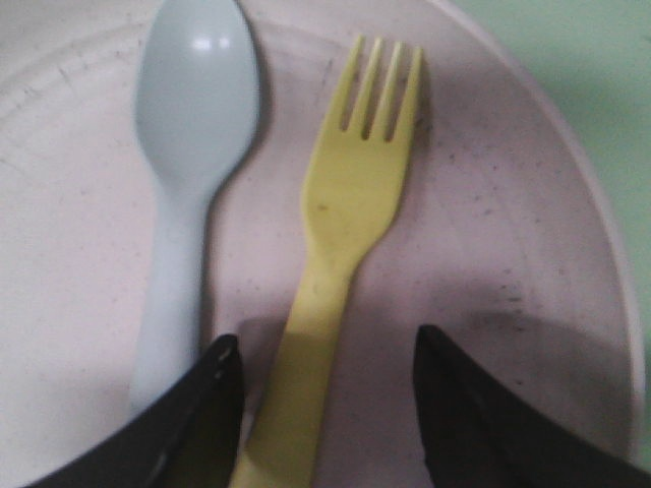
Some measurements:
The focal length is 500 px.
- What is the Euclidean distance between the spot at pixel <270, 244> and the spot at pixel <438, 108>, in mm?
- approximately 57 millimetres
- how far away is the spot at pixel <270, 244> from the camera in this shot
[mm]
- approximately 134 millimetres
- Can you tell how far the spot at pixel <571, 355> is from the camera, in mm?
- approximately 121 millimetres
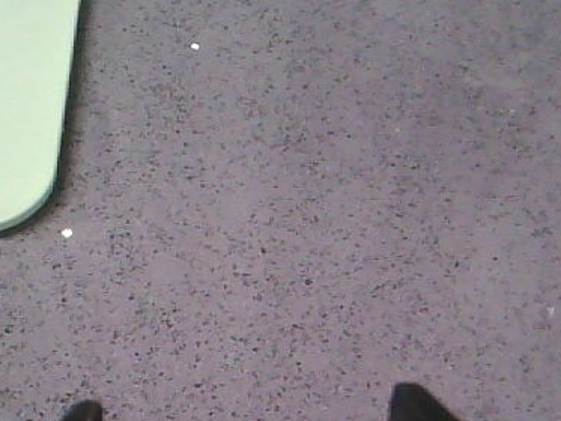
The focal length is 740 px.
- What is the Euclidean distance between the spot at pixel <14, 393> and the spot at pixel <530, 77>, in mm?
- approximately 330 millimetres
- how far away is the spot at pixel <56, 328> from the camera in this shot
[mm]
- approximately 320 millimetres
- Can you tell how far the spot at pixel <530, 77> is from the camera, in mm?
- approximately 445 millimetres
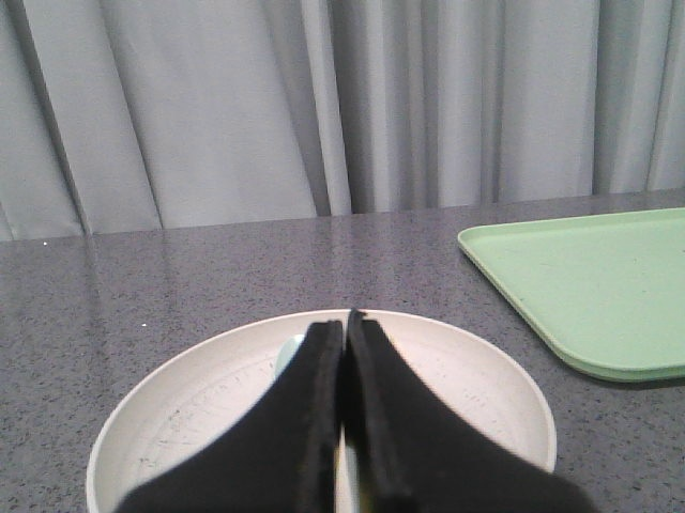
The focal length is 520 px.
- What is the Euclidean distance between the spot at pixel <533, 41> and the spot at pixel <125, 207>, in mm?
- approximately 524 millimetres
- how far away is the spot at pixel <196, 25> from the camera in this shot
[mm]
- approximately 586 millimetres
- Can you tell how far the spot at pixel <533, 41> is from the camera, in mm?
- approximately 609 millimetres
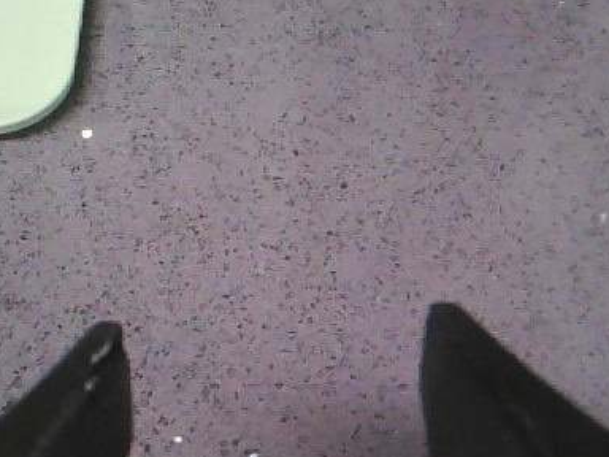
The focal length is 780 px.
- What is the Euclidean distance between the spot at pixel <303, 205> and the spot at pixel <46, 411>, in mm?
- approximately 255 millimetres
- how far away is the spot at pixel <291, 295> from the camera in this shot
[mm]
- approximately 319 millimetres
- Can you tell how far the spot at pixel <46, 411> is from the camera, in mm?
- approximately 88 millimetres
